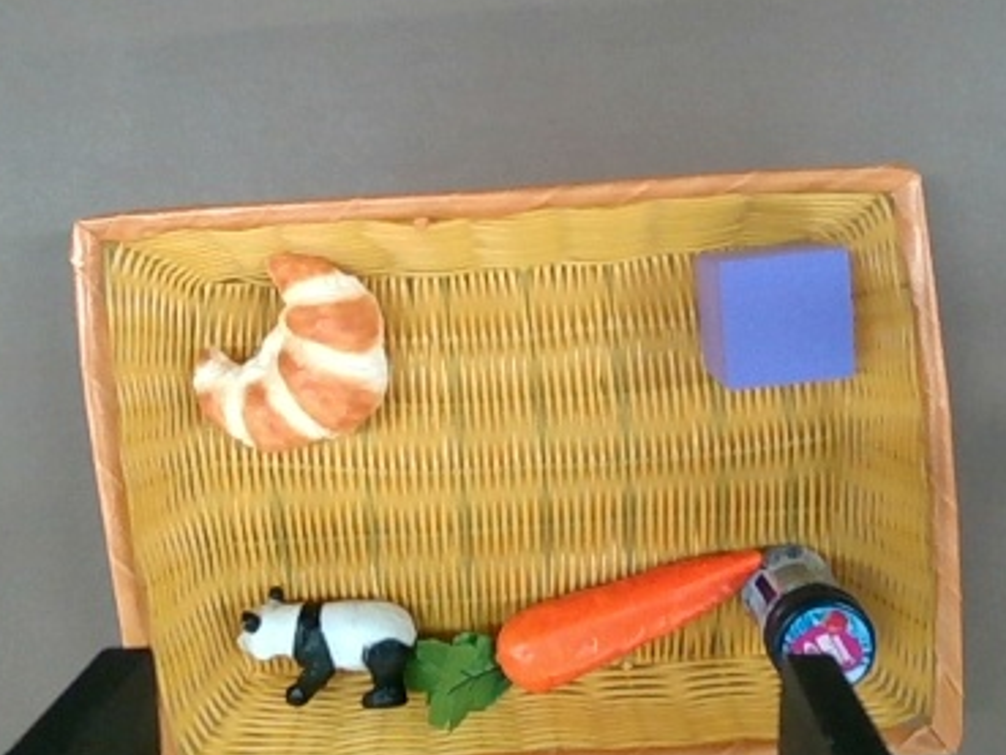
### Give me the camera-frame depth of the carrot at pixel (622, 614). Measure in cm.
The depth is 53 centimetres.

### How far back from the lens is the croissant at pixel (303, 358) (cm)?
About 50 centimetres from the camera.

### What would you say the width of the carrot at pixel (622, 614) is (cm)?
About 4 centimetres.

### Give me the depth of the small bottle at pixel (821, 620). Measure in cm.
The small bottle at pixel (821, 620) sits about 47 centimetres away.

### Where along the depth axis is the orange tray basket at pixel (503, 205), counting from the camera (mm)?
It's about 488 millimetres away.

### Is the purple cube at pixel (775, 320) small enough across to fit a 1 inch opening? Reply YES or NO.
NO

